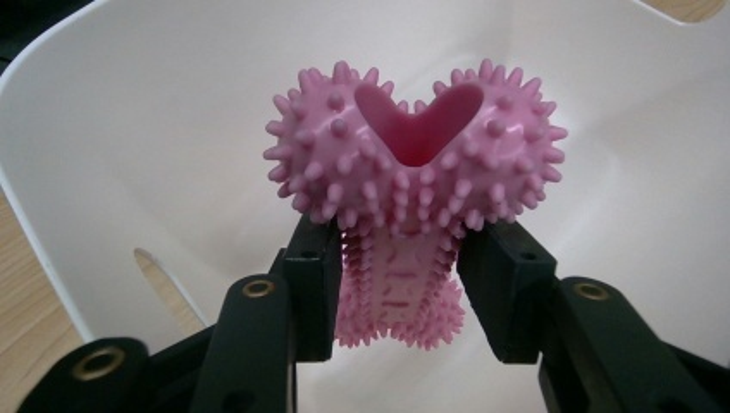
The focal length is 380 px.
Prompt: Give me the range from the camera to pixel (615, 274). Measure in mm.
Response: Looks like 224 mm.

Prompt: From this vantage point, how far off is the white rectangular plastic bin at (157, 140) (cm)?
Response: Somewhere near 15.9 cm.

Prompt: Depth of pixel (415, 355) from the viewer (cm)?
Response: Roughly 20.6 cm from the viewpoint.

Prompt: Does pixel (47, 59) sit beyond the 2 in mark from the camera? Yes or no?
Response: yes

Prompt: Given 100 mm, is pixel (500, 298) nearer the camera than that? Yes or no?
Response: yes

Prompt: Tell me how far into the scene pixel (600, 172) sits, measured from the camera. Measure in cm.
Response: Maybe 24.1 cm.

